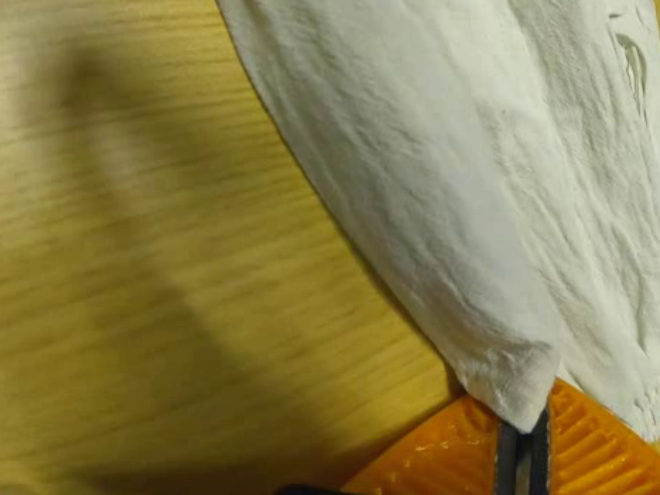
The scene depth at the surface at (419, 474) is 9.1 cm.
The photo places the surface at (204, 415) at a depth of 9.3 cm.
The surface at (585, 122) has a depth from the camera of 14.2 cm.
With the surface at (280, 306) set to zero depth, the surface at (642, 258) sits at 4.6 cm.
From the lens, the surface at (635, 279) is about 15.1 cm away.
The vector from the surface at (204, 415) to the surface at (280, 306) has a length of 3.5 cm.
